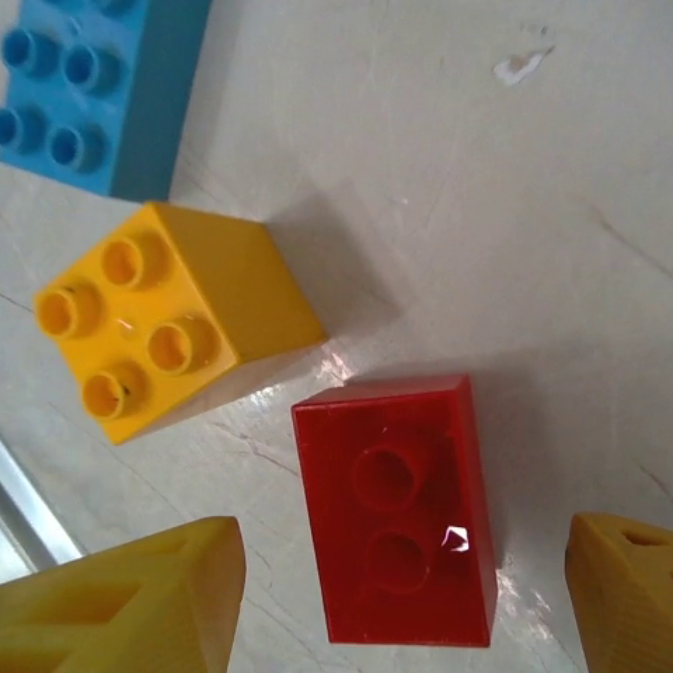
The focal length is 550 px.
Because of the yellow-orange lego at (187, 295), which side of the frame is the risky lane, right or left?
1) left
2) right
1
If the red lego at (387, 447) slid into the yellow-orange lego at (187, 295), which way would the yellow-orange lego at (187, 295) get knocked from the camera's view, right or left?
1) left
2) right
1
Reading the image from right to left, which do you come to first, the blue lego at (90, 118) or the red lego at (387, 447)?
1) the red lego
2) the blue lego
1
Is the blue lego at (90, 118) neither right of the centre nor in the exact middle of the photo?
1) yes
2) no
1
